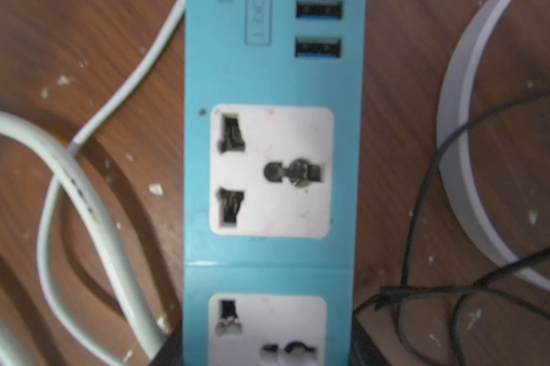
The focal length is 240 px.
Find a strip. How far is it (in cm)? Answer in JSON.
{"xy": [273, 81], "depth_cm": 6.1}
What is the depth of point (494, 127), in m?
0.099
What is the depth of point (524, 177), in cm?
10.1
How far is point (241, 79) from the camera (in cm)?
6.1
